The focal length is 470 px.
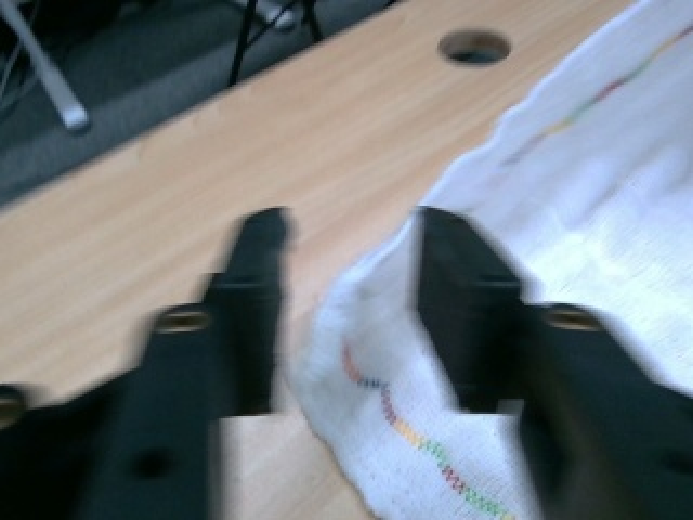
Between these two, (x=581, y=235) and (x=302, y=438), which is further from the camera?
(x=581, y=235)

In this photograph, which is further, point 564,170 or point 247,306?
point 564,170

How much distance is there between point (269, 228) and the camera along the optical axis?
0.102m

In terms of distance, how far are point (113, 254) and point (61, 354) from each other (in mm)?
58

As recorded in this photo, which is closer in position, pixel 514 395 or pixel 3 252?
pixel 514 395

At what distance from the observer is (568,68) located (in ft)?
0.632

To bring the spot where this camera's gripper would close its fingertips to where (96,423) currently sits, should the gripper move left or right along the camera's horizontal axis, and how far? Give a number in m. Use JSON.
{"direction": "left", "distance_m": 0.035}

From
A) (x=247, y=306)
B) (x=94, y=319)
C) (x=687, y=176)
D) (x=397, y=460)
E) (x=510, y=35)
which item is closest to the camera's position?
(x=247, y=306)

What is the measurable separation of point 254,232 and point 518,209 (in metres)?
0.159

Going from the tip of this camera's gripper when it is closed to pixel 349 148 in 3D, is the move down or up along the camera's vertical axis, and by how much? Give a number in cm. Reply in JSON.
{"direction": "up", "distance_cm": 6.2}

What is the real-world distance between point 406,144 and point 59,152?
4.615 ft

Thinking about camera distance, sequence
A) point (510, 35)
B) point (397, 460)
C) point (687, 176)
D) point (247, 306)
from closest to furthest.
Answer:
point (247, 306)
point (397, 460)
point (687, 176)
point (510, 35)

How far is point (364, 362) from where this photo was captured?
7.32 inches

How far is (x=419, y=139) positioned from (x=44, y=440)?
0.254m

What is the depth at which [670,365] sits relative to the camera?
0.191 meters

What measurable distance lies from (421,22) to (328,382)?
0.296m

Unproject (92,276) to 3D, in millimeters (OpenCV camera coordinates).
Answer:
(-130, 8, 233)

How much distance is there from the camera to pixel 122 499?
45mm

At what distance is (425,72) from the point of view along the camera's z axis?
0.321 meters

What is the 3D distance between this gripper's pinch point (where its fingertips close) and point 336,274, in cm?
11.9

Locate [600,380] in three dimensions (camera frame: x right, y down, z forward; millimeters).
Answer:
(33, 16, 64)

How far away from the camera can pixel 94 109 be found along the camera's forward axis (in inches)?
57.67

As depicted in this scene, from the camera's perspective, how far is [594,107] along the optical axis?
21.0 centimetres

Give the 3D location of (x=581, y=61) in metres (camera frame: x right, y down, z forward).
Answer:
(0.094, -0.080, 0.193)

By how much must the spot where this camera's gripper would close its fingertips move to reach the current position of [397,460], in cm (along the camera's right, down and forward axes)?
(2.0, 7.9, 6.7)

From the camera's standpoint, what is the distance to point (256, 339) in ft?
0.269

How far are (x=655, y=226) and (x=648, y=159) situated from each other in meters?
0.034
